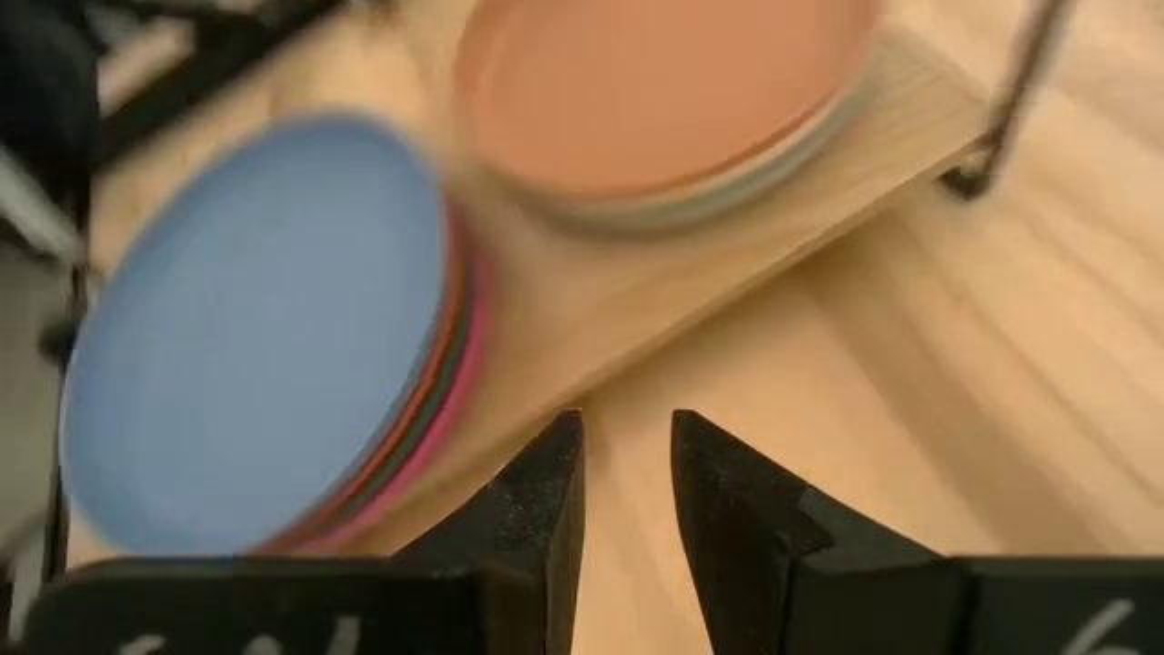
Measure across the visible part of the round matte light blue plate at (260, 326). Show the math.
Real size ≈ 18.7 cm
Edge pixels: (109, 539), (406, 143)
Size in pixels = √((406 - 109)² + (539 - 143)²) = 495 px
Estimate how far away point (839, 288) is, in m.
0.257
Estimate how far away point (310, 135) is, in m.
0.268
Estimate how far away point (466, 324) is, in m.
0.232
